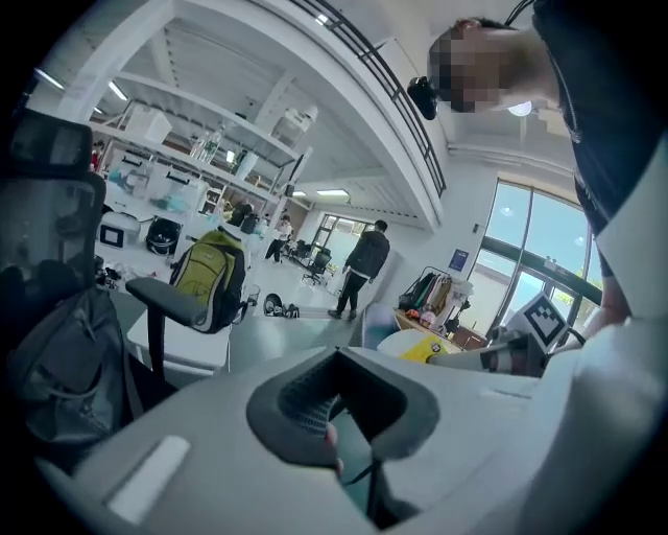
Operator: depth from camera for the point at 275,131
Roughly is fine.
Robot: About 1.0 m
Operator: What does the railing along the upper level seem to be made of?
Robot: The railing seems to be made of dark-painted metal.
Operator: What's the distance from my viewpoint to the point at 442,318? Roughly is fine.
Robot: About 2.7 m
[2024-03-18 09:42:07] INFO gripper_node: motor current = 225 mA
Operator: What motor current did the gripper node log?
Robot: The gripper node logged a motor current of 225 mA.
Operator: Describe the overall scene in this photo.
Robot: This is a wide fisheye view of a bright, white-walled indoor workspace with an upper level, shelves, office chairs and bags. A person leans in at the upper right with their face pixelated, and other people stand farther back. Tall windows on the right let in daylight, and dark gripper fingers are in the foreground.
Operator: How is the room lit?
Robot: Brightly, by daylight and ceiling lights.
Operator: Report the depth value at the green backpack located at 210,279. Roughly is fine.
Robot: About 0.5 m
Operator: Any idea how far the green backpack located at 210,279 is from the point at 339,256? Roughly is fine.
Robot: About 5.0 m
